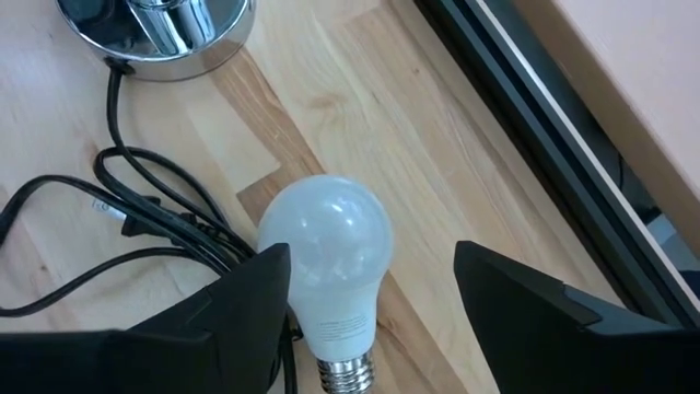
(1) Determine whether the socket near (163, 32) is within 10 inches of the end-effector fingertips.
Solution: yes
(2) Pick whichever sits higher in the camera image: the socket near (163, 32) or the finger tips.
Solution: the socket near (163, 32)
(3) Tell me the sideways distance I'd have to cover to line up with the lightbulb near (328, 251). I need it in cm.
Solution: 1.8 centimetres to the left
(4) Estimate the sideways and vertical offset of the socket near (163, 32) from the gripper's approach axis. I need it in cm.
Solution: 10.2 centimetres to the left / 6.9 centimetres up
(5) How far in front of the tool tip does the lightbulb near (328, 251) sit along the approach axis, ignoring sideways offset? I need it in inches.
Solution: 0.9 inches
